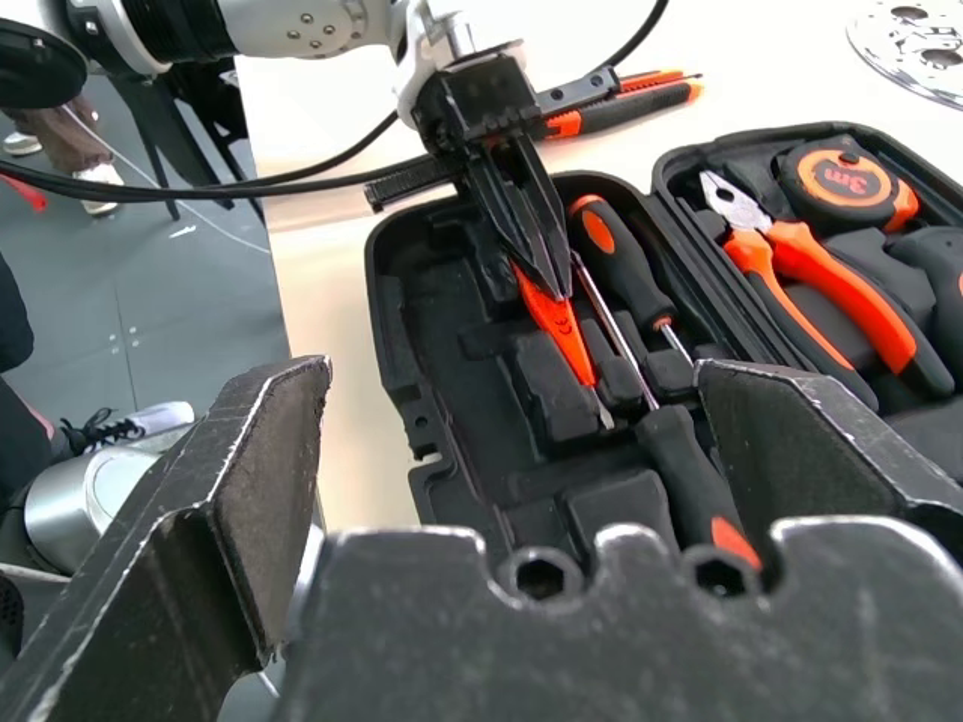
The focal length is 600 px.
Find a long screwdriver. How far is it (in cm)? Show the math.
Location: (613, 254)
Opposite edges: (616, 295), (650, 268)
Span in pixels = sqrt((650 - 616)**2 + (295 - 268)**2) = 43 px
Actual span ~ 2.0 cm
Distance = focal length * actual span / span in pixels = 600 * 2.0 / 43 = 27.9 cm
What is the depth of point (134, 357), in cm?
121.8
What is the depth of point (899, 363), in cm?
23.6
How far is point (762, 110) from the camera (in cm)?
38.4
